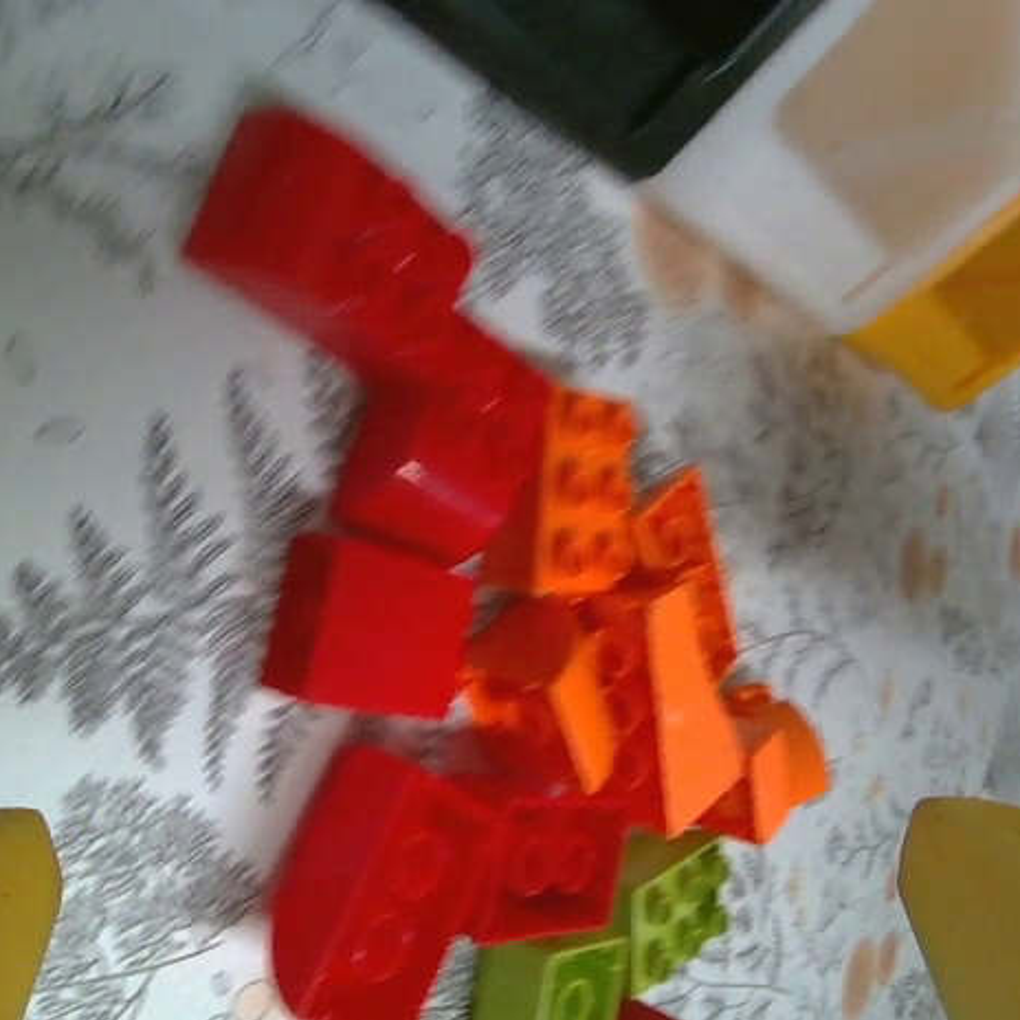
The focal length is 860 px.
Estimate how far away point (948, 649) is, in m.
0.48
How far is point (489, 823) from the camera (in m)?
0.18
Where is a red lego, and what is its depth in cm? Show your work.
Location: (383, 867)
Edge pixels: (286, 859), (456, 935)
Apparent size = sqrt((456 - 286)^2 + (935 - 859)^2) = 186 px
True size ≈ 3.8 cm
Depth = focal length * true size / apparent size = 860 * 3.8 / 186 = 17.6 cm
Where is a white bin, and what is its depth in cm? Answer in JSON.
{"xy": [882, 143], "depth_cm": 27.5}
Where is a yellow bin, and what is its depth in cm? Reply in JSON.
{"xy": [994, 308], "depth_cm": 35.5}
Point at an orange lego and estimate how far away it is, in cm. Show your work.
Location: (566, 539)
Edge pixels: (550, 592), (599, 396)
Apparent size = sqrt((599 - 550)^2 + (592 - 396)^2) = 202 px
True size ≈ 4.8 cm
Depth = focal length * true size / apparent size = 860 * 4.8 / 202 = 20.4 cm
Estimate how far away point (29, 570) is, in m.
0.13
